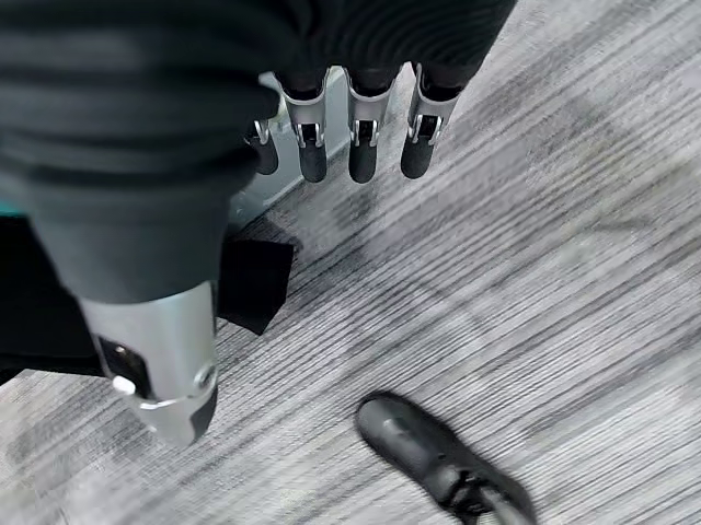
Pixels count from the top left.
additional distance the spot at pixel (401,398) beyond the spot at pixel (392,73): 238 millimetres
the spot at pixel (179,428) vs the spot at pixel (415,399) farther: the spot at pixel (415,399)
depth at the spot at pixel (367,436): 375 millimetres
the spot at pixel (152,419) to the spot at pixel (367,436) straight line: 339 millimetres
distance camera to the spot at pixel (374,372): 382 millimetres
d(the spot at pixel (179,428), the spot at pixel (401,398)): 328 millimetres
